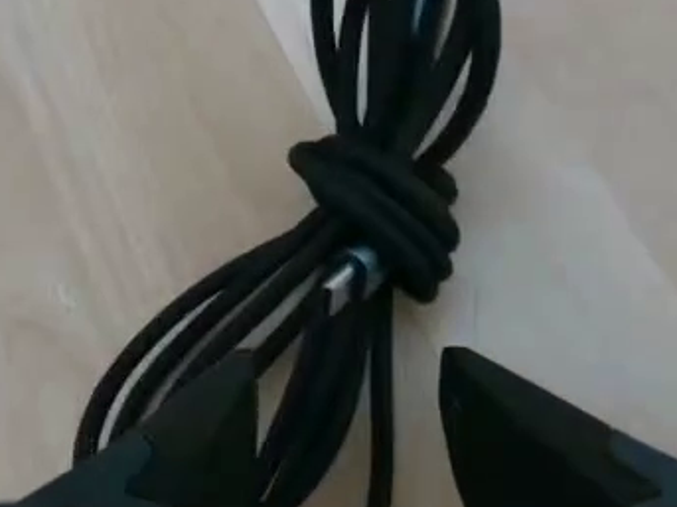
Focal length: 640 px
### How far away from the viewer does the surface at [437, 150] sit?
Looks like 12 centimetres.

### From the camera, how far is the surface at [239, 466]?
I'd estimate 8 centimetres.

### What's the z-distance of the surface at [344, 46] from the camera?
12 centimetres, roughly.

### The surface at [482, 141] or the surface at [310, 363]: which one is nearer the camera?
That would be the surface at [310, 363].

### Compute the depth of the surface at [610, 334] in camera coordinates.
13 centimetres, roughly.

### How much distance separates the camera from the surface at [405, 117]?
12 centimetres or so.

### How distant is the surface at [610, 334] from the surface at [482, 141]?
About 5 centimetres apart.

